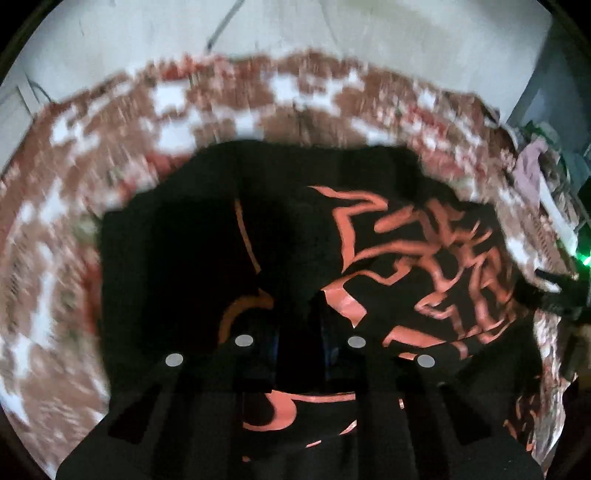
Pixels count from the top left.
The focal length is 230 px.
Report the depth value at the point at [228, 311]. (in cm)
approximately 15.6 cm

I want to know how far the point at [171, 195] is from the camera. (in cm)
approximately 19.4 cm

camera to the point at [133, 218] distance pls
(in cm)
approximately 17.2 cm

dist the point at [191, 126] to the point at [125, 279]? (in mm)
approximately 299 mm

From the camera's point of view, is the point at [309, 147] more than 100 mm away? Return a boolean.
true

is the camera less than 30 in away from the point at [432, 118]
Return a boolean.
true

